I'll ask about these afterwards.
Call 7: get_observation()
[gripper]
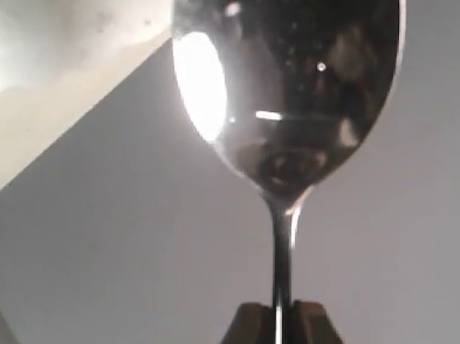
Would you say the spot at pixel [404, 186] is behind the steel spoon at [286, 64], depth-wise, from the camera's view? Yes.
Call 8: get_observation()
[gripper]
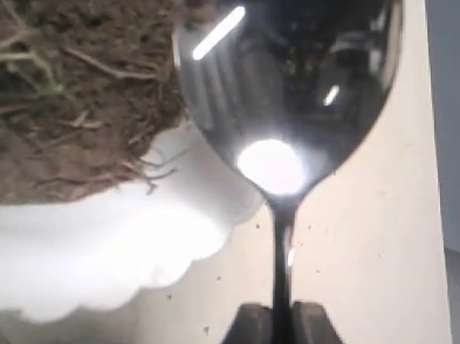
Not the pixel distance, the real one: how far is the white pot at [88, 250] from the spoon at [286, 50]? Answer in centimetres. Around 5.6 cm.
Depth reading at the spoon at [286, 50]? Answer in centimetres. 10.8 cm, roughly.
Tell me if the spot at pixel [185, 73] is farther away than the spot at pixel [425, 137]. No.
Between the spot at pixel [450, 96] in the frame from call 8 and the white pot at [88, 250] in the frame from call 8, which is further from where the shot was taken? I think the spot at pixel [450, 96] in the frame from call 8.
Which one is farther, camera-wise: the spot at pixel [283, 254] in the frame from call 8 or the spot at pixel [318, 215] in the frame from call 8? Farther: the spot at pixel [318, 215] in the frame from call 8
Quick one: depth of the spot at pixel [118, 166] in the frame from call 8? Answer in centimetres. The camera is 13.9 cm from the spot at pixel [118, 166] in the frame from call 8.
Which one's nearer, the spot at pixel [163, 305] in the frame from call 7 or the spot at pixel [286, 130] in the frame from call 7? The nearer one is the spot at pixel [286, 130] in the frame from call 7.
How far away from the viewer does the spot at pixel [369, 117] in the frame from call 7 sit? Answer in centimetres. Close to 11.1 cm.
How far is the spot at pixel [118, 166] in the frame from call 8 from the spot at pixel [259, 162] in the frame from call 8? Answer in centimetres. roughly 4.1 cm
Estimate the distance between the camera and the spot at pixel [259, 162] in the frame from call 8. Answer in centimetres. I'd say 11.2 cm.
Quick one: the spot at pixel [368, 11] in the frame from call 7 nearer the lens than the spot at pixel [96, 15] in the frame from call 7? Yes.
